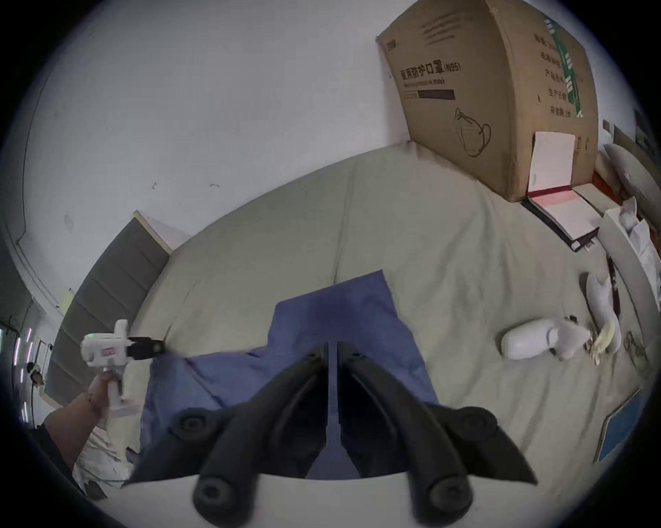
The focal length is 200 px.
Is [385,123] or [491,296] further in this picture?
[385,123]

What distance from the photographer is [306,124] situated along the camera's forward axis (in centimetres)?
66.1

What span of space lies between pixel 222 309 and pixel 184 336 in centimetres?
14.2

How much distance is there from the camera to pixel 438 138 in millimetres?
487

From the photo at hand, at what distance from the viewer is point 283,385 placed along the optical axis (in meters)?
0.068

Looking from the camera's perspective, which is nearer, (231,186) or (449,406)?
(449,406)

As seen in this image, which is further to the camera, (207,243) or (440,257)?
(207,243)

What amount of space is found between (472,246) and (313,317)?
27.7 cm

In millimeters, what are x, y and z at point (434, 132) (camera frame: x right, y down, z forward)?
(343, -433, 486)

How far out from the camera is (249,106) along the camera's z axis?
57.3 cm

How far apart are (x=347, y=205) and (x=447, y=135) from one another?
38.3 centimetres

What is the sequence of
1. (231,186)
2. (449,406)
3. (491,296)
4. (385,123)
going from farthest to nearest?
1. (231,186)
2. (385,123)
3. (491,296)
4. (449,406)

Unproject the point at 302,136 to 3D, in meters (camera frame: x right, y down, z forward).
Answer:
(-0.117, -0.530, 0.695)

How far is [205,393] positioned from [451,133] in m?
0.826

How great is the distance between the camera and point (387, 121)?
2.168ft

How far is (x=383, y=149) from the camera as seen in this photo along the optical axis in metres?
0.709

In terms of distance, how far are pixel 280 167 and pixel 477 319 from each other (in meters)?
0.871

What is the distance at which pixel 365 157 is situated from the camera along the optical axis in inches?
27.24

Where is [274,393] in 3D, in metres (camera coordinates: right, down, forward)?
(-0.021, 0.050, 0.063)

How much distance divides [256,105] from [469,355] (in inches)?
37.76

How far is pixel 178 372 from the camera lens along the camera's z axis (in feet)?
0.942

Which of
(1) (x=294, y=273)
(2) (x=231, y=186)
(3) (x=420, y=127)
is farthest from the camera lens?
(2) (x=231, y=186)

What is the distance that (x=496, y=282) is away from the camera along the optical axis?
0.676ft
